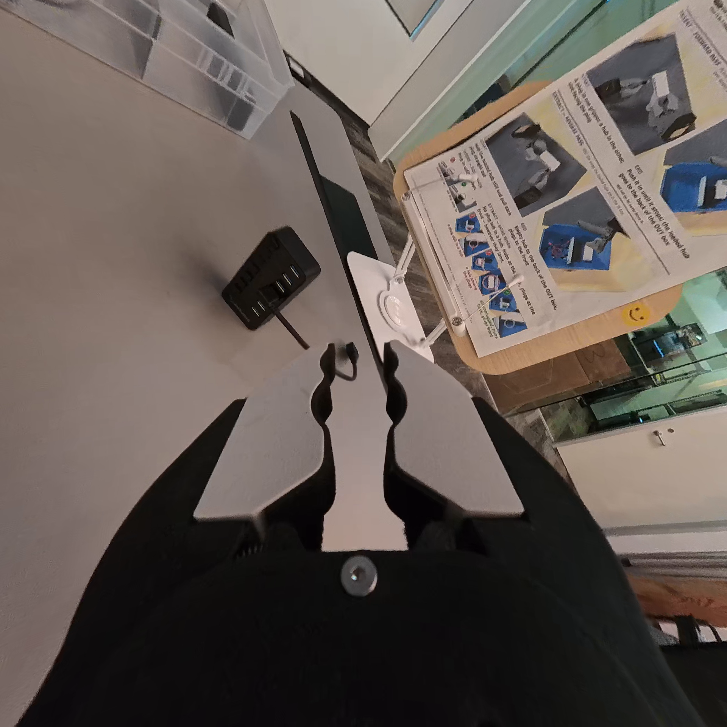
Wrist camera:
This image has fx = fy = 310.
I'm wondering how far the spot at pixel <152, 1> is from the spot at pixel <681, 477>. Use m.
4.361
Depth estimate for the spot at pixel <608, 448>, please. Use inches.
126.4
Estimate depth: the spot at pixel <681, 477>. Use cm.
288.3
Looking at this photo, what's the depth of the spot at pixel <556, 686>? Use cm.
3.9
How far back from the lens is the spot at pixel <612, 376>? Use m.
2.162
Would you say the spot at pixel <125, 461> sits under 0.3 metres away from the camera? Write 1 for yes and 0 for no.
1
